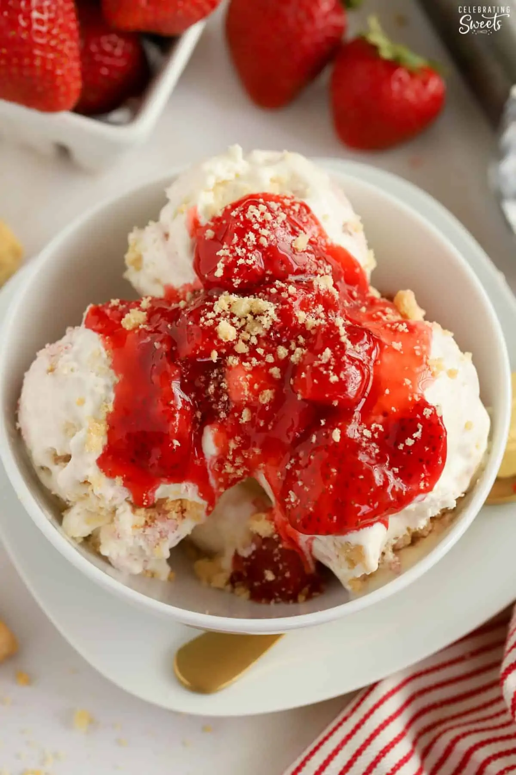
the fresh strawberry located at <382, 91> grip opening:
3.6 cm
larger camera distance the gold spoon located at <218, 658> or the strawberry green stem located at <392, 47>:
the strawberry green stem
